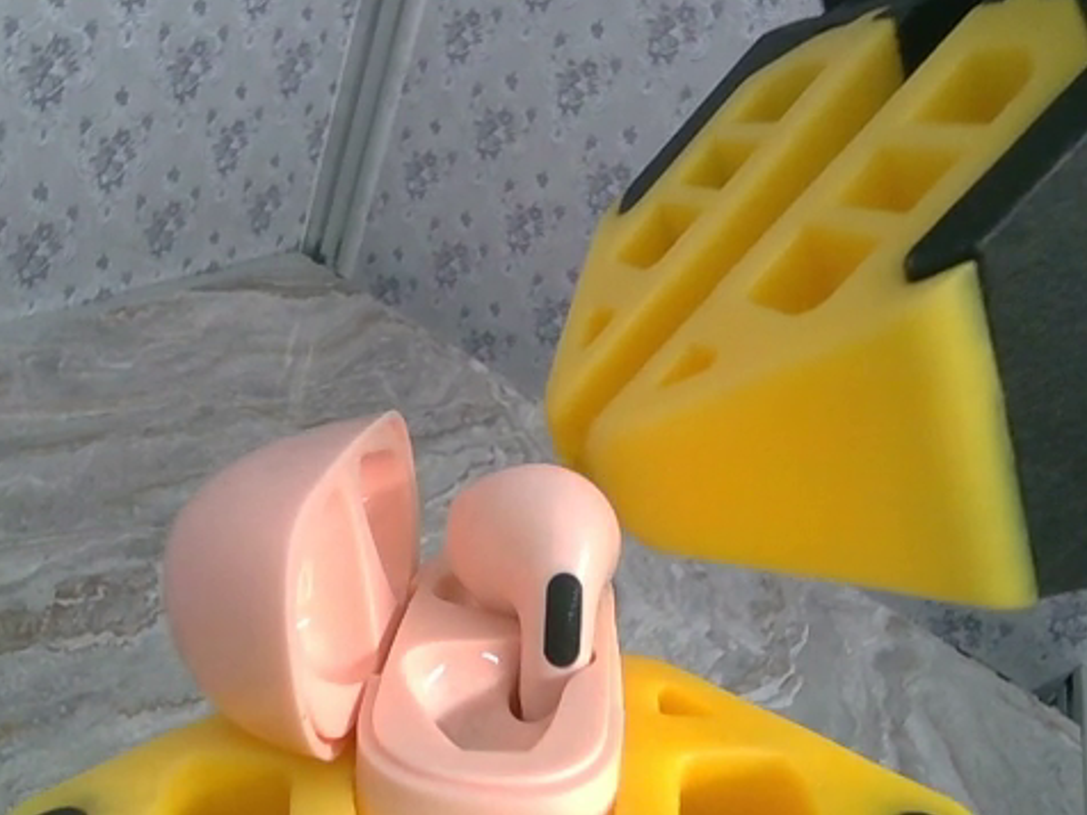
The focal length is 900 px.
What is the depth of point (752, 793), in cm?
7.0
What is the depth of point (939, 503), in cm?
7.7
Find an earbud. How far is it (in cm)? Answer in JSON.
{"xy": [535, 539], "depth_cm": 7.9}
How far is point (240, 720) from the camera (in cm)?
6.6
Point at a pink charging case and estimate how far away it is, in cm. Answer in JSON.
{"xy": [320, 642], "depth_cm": 6.9}
